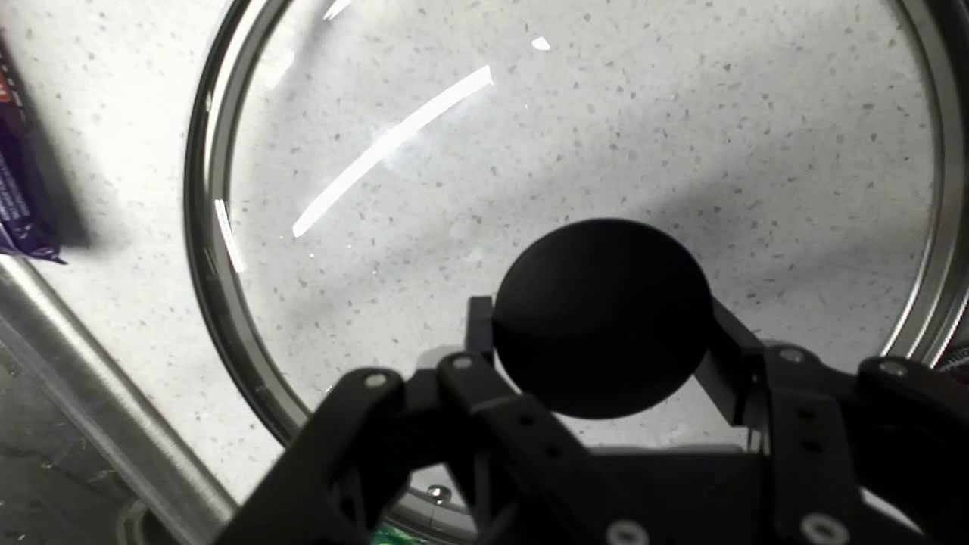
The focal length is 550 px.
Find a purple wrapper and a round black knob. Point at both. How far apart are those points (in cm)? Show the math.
Purple wrapper: at (28, 237), depth ≈ 21.5 cm
Round black knob: at (603, 301), depth ≈ 14.5 cm
Difference in the image plane ≈ 21.0 cm
Depth difference = 21.5 - 14.5 = 7.0 cm
Total distance = √(difference in the image plane² + depth difference²) = √(21.0² + 7.0²) = 22.1 cm
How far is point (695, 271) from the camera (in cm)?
14.4
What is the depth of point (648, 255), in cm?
14.4
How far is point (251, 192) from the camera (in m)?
0.23
